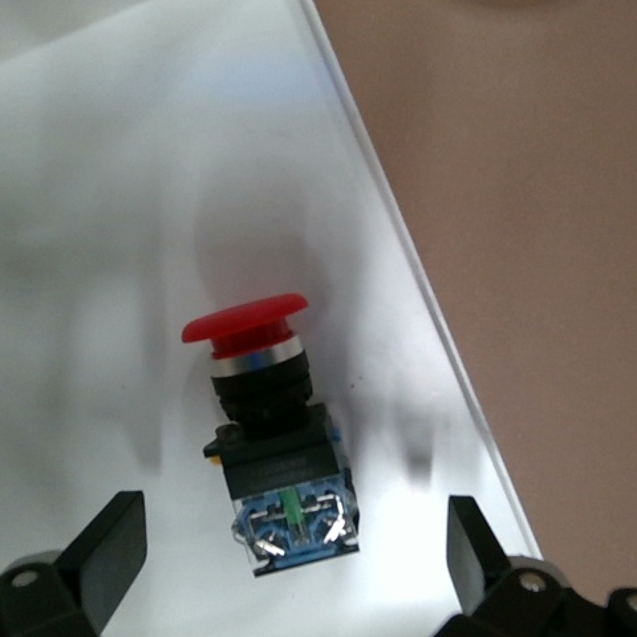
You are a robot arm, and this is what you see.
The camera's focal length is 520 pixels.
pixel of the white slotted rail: not in view
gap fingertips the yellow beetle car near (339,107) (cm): yellow beetle car not visible
